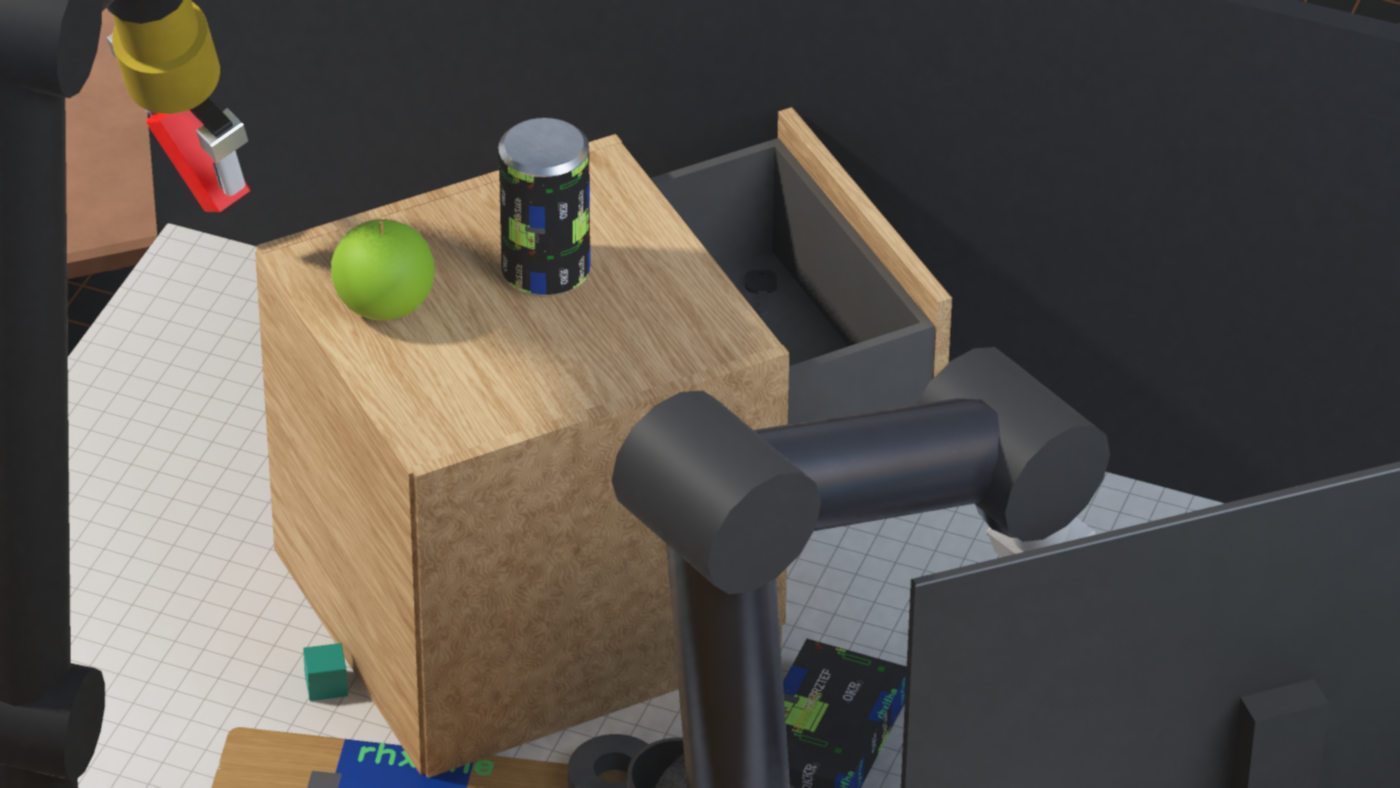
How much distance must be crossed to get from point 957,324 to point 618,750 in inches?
18.67

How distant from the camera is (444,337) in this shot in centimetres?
374.4

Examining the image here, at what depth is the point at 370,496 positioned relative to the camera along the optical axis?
373.5 cm

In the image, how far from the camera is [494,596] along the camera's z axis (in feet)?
12.287

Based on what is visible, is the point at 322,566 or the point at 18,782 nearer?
the point at 18,782

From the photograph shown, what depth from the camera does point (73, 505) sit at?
4.056 m

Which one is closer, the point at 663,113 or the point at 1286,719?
the point at 1286,719

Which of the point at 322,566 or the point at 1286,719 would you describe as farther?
the point at 322,566

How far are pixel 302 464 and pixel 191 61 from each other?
0.365 meters

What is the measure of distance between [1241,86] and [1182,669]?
534 mm

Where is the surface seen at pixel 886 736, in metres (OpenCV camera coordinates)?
(0.141, 0.259, 3.866)

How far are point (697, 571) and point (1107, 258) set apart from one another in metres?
0.731

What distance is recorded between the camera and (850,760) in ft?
12.482

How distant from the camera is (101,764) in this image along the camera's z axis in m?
3.842

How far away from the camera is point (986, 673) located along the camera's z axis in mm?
3406

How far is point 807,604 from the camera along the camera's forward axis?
3978 mm

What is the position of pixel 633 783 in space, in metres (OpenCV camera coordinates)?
(-0.048, 0.283, 3.715)
